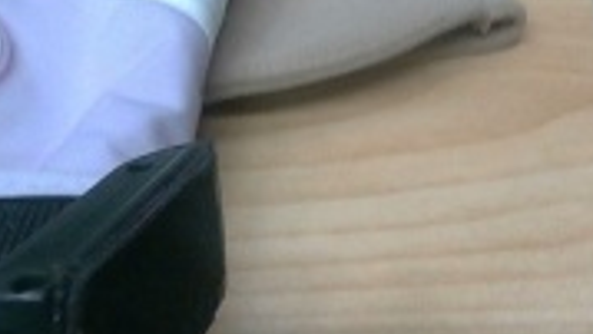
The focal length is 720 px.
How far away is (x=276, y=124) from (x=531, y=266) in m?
0.07

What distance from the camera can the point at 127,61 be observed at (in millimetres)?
148

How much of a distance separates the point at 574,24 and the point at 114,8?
0.11 meters

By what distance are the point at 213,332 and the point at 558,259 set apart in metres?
0.07

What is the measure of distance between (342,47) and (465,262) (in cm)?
6.0

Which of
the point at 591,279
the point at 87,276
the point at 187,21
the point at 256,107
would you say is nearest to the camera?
the point at 87,276

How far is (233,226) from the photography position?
15.3 cm

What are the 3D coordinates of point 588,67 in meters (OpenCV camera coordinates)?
(0.073, -0.025, 0.172)

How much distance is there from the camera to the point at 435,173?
0.509 ft

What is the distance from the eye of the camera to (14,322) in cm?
6.8

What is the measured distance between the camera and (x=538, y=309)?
130mm

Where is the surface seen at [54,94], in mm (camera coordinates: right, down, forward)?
(-44, -14, 145)

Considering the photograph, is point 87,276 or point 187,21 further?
point 187,21

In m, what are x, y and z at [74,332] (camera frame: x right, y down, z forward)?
(-0.019, 0.015, 0.069)

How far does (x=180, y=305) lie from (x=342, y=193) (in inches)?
2.82

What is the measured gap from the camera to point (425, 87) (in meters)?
0.17

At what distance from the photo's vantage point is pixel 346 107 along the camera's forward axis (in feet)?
0.56

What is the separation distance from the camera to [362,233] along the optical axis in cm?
14.8

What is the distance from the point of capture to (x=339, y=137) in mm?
166

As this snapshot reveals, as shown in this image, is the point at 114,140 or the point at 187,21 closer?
the point at 114,140

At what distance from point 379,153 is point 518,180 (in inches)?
1.24

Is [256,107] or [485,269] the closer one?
[485,269]

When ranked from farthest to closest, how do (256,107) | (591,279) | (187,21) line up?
1. (256,107)
2. (187,21)
3. (591,279)
